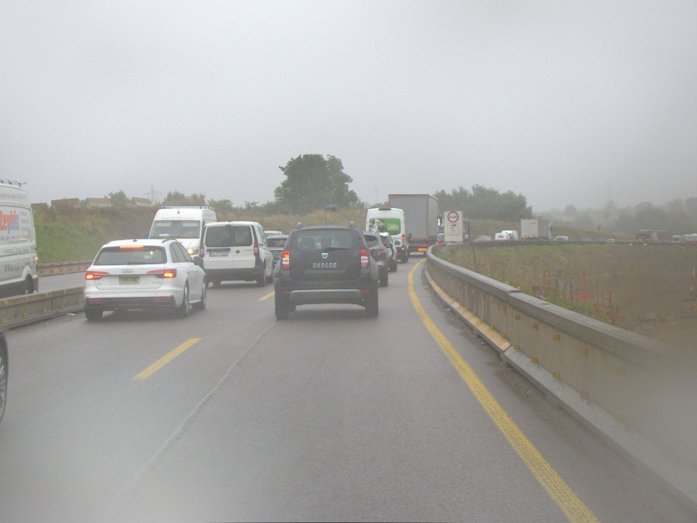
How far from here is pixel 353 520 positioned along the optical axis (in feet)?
26.0

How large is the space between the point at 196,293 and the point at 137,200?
1.91 metres

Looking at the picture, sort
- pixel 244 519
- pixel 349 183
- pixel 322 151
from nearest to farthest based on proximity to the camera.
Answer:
1. pixel 244 519
2. pixel 322 151
3. pixel 349 183

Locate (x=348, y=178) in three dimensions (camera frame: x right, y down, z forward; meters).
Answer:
(0.01, -1.72, 31.04)

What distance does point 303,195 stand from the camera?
2497 centimetres

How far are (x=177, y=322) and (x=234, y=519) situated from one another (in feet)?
56.9

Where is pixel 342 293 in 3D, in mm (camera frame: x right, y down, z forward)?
(-101, 531, 24998)

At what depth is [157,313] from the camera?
2513 cm

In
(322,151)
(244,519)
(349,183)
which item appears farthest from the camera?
(349,183)

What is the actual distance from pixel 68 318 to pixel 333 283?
5.17 m

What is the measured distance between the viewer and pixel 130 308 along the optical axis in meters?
25.2

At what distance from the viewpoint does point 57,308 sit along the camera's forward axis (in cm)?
2633

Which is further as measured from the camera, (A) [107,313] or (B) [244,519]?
(A) [107,313]

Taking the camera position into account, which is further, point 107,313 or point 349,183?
point 349,183

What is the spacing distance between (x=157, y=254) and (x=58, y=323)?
6.59 ft

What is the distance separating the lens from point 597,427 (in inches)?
397

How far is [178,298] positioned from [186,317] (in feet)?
1.15

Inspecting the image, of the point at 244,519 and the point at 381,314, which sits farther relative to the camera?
the point at 381,314

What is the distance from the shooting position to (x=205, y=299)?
27.2m

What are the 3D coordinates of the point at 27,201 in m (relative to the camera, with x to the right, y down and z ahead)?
(-6.06, -1.13, 28.11)

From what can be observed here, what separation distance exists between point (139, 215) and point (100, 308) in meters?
1.68

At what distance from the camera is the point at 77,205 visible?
25.1 meters

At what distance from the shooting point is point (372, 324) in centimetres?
2493
